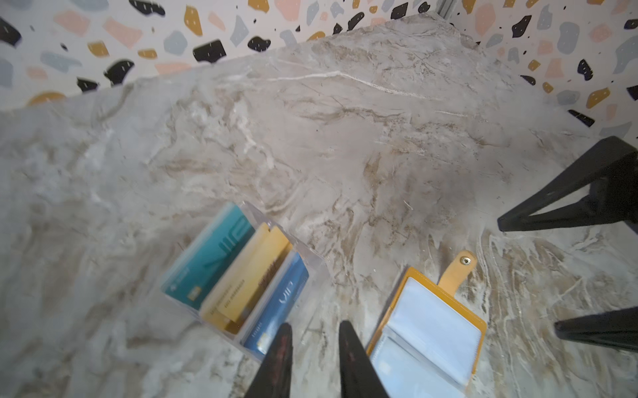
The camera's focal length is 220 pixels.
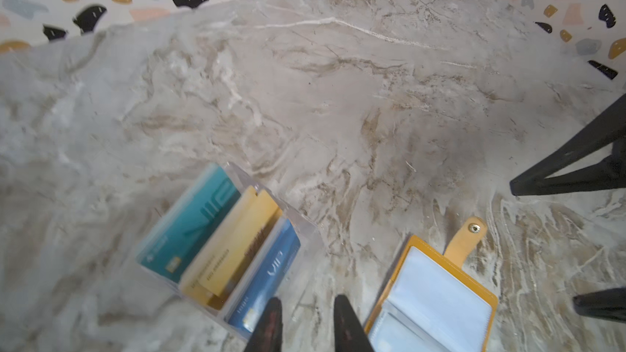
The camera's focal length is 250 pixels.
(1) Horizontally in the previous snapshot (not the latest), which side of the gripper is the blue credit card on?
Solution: left
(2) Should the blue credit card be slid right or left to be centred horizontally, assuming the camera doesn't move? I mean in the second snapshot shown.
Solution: right
